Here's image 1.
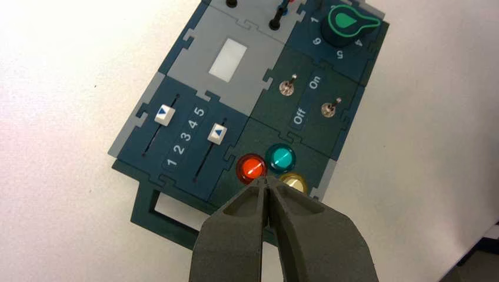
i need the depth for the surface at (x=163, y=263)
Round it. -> I'd estimate 32 cm.
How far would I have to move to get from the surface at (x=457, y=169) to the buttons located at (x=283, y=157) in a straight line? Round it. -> They're about 33 cm apart.
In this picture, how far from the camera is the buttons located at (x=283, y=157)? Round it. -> Maybe 27 cm.
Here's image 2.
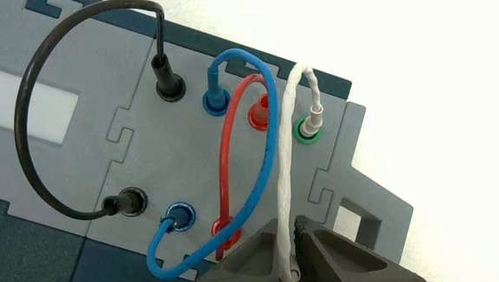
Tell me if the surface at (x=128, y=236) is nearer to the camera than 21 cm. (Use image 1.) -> No
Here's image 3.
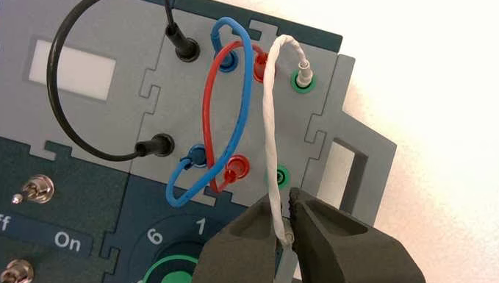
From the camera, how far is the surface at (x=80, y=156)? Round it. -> 19 cm.
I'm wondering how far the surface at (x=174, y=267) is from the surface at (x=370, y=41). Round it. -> Around 23 cm.
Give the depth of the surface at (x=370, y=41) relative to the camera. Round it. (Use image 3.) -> I'd say 26 cm.
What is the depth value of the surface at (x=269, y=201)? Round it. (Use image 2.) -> Close to 17 cm.
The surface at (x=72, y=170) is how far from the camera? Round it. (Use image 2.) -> Looks like 17 cm.
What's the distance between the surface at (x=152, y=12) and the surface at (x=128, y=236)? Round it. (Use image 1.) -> Close to 32 cm.
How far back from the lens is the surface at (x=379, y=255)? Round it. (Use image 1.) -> I'd estimate 36 cm.
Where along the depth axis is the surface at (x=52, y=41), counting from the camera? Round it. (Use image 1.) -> 34 cm from the camera.
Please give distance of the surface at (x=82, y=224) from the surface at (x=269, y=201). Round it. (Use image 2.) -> Estimated: 9 cm.
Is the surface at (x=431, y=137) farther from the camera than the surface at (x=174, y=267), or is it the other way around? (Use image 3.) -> The surface at (x=431, y=137), by depth.
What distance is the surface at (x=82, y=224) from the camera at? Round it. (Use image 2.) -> The depth is 17 cm.
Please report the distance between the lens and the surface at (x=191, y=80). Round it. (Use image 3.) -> Roughly 18 cm from the viewpoint.
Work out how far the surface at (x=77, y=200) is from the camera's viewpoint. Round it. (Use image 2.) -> Estimated at 17 cm.
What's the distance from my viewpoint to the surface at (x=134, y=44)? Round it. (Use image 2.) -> Approximately 18 cm.
